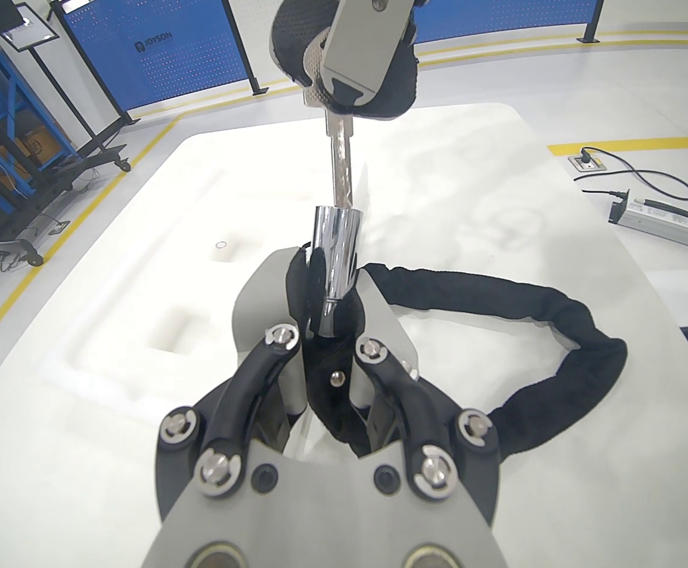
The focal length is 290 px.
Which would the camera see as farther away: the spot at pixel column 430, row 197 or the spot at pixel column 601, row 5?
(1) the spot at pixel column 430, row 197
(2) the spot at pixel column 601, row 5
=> (2) the spot at pixel column 601, row 5
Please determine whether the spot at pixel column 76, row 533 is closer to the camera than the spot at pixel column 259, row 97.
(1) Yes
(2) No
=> (1) Yes
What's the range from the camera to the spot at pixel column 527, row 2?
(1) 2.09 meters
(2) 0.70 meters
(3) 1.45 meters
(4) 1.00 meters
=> (1) 2.09 meters
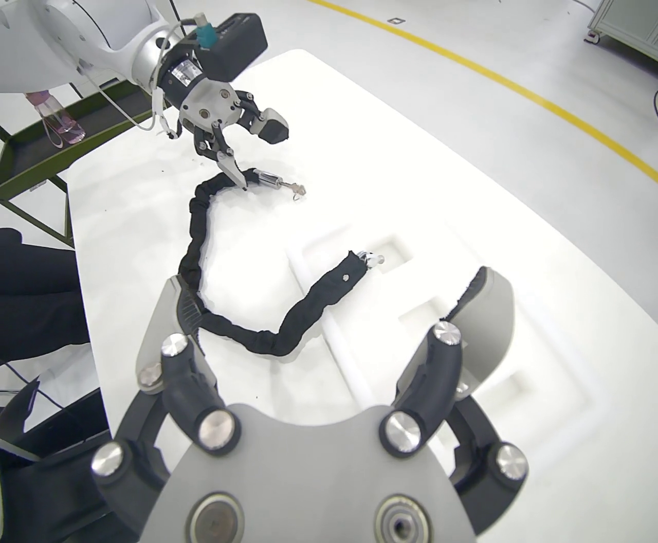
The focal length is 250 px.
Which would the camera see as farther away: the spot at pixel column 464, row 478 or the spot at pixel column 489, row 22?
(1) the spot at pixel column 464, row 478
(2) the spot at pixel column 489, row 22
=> (2) the spot at pixel column 489, row 22
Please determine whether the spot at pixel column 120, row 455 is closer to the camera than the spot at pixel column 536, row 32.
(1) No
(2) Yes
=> (2) Yes
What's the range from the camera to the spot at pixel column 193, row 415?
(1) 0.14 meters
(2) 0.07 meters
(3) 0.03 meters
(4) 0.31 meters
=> (2) 0.07 meters
